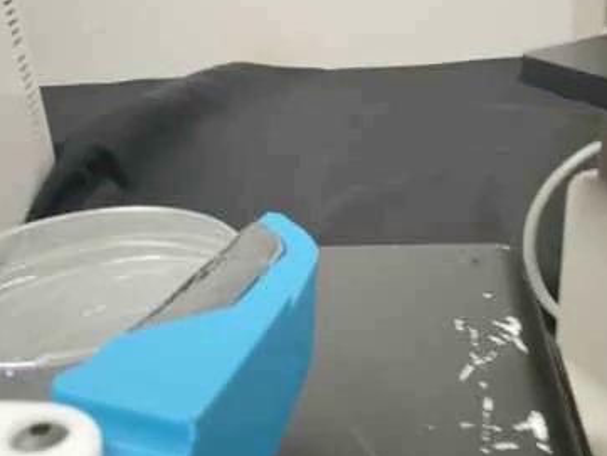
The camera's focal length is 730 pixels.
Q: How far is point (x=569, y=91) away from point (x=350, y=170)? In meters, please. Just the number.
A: 0.438
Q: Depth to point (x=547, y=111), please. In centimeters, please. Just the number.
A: 77.9
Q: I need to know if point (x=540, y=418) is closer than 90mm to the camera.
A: No.
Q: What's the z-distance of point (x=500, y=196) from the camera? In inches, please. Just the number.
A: 23.9
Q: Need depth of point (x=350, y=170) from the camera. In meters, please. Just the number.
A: 0.689
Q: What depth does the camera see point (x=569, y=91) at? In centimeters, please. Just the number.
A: 25.4
